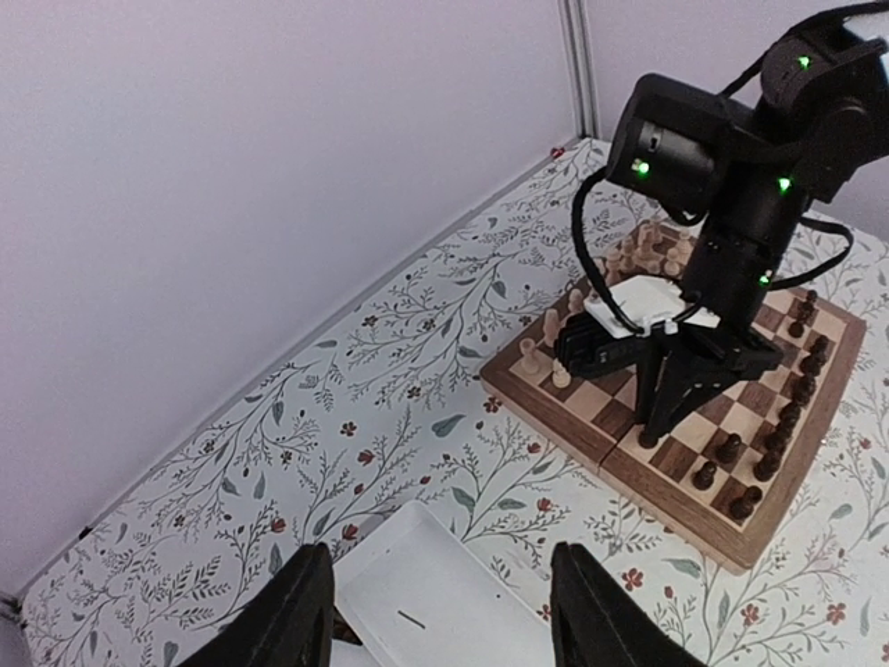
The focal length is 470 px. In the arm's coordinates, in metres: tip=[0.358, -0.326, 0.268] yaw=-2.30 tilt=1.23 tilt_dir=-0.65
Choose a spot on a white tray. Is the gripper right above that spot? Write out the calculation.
White tray: at (411, 569)
Where the gripper would land: (526, 656)
Error right in the image ≈ -0.085 m
Error up in the image ≈ 0.074 m
Image right, in the arm's axes = (cos(yaw), sin(yaw)) = (cos(-2.30), sin(-2.30)) = (-0.666, -0.746)
Image up, in the arm's axes = (-sin(yaw), cos(yaw)) = (0.746, -0.666)
Move = error right * image right + error up * image up = -0.085 * (-0.666, -0.746) + 0.074 * (0.746, -0.666) = (0.112, 0.014) m
Target = tip + move = (0.358, -0.326) + (0.112, 0.014) = (0.470, -0.312) m
Distance to move = sqrt(0.112^2 + 0.014^2) = 0.113 m
Lined up (within 0.02 m)? 0.113 >= 0.02, so no
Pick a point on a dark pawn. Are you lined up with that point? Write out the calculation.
Dark pawn: at (702, 480)
Where the gripper would land: (526, 656)
Error right in the image ≈ 0.142 m
Error up in the image ≈ 0.101 m
Image right, in the arm's axes = (cos(yaw), sin(yaw)) = (cos(-2.30), sin(-2.30)) = (-0.666, -0.746)
Image up, in the arm's axes = (-sin(yaw), cos(yaw)) = (0.746, -0.666)
Move = error right * image right + error up * image up = 0.142 * (-0.666, -0.746) + 0.101 * (0.746, -0.666) = (-0.019, -0.173) m
Target = tip + move = (0.358, -0.326) + (-0.019, -0.173) = (0.339, -0.499) m
Distance to move = sqrt((-0.019)^2 + (-0.173)^2) = 0.174 m
Lined up (within 0.02 m)? 0.174 >= 0.02, so no
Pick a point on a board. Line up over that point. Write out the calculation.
Board: at (588, 417)
Where the gripper would land: (526, 656)
Error right in the image ≈ 0.067 m
Error up in the image ≈ 0.178 m
Image right, in the arm's axes = (cos(yaw), sin(yaw)) = (cos(-2.30), sin(-2.30)) = (-0.666, -0.746)
Image up, in the arm's axes = (-sin(yaw), cos(yaw)) = (0.746, -0.666)
Move = error right * image right + error up * image up = 0.067 * (-0.666, -0.746) + 0.178 * (0.746, -0.666) = (0.088, -0.169) m
Target = tip + move = (0.358, -0.326) + (0.088, -0.169) = (0.446, -0.495) m
Distance to move = sqrt(0.088^2 + (-0.169)^2) = 0.191 m
Already lined up (within 0.02 m)? 0.191 >= 0.02, so no
